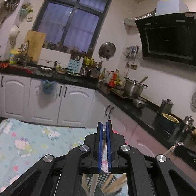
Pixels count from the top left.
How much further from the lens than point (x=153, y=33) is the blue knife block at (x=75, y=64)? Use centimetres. About 69 centimeters
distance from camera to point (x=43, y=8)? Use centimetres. About 131 centimeters
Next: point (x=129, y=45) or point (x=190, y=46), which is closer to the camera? Point (x=190, y=46)
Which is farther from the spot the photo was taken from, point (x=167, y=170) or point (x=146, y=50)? Point (x=146, y=50)
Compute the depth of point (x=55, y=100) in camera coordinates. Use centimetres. About 133 centimeters
